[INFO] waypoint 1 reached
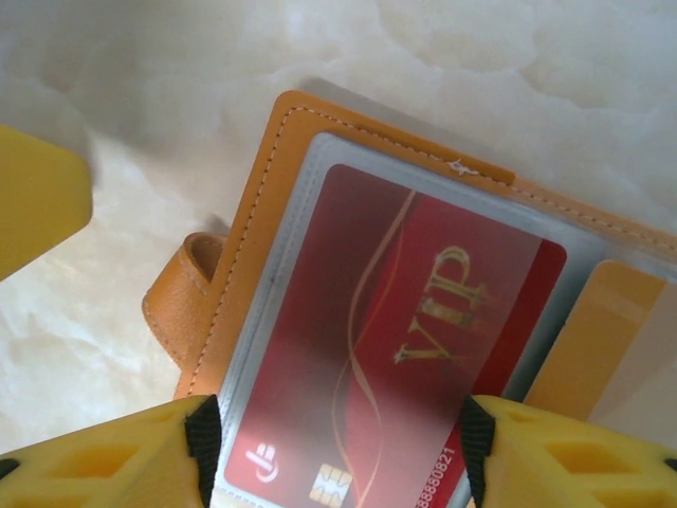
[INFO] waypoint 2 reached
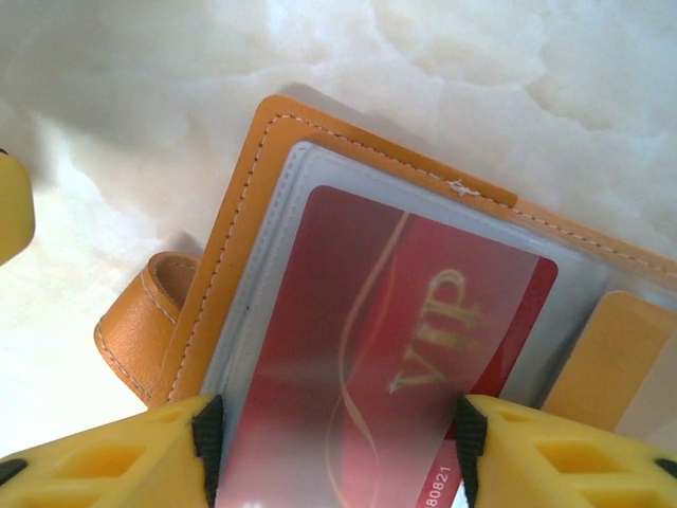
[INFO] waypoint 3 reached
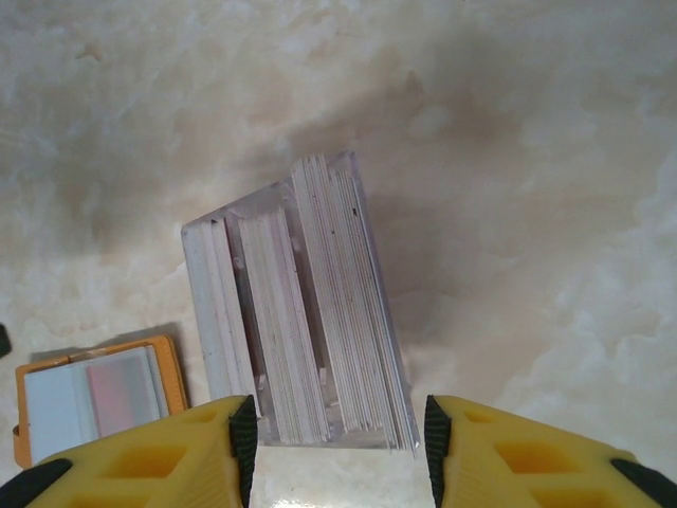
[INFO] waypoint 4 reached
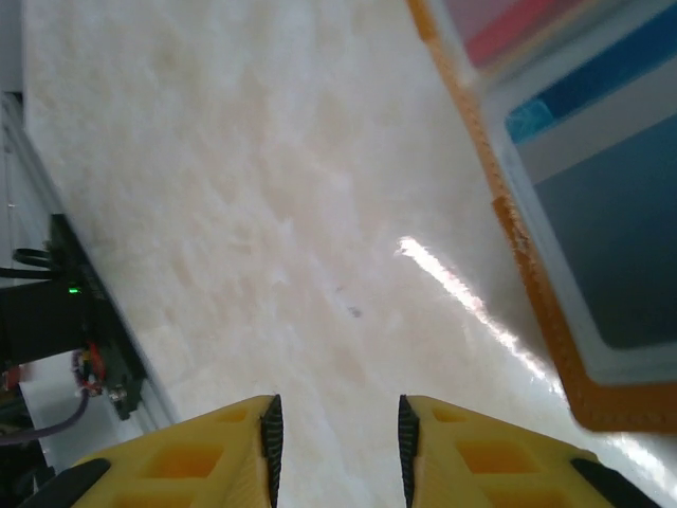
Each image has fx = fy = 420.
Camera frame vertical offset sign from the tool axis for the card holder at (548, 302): Up.
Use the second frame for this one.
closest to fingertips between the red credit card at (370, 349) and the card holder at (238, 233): The red credit card.
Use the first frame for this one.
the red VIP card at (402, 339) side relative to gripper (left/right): Right.
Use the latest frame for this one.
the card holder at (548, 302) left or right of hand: Right.
